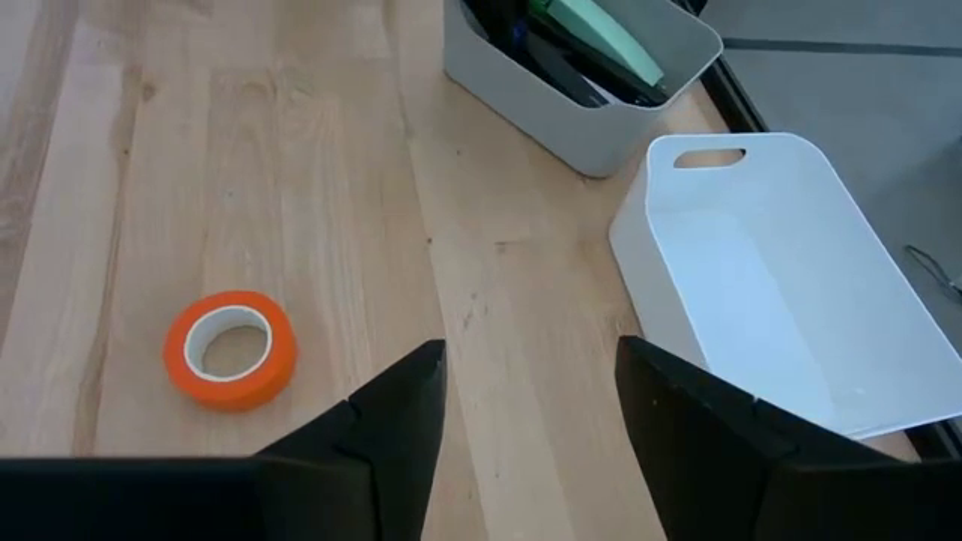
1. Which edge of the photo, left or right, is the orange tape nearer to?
left
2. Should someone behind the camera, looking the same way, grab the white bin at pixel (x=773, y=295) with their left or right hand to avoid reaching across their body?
right
